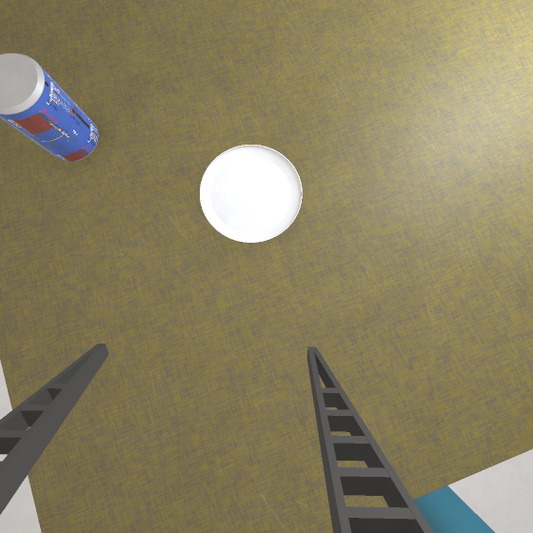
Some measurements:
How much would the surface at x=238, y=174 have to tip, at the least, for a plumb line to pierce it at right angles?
0 degrees
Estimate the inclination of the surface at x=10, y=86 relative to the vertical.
90 degrees
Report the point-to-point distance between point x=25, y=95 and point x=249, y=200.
27.2 centimeters
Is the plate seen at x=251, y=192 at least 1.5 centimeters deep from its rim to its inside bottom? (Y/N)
N
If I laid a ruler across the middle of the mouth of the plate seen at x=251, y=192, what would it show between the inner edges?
14.2 centimeters
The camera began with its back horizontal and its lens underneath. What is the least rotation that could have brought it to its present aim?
8 degrees
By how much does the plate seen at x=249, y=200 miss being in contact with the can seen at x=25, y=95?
16.6 centimeters
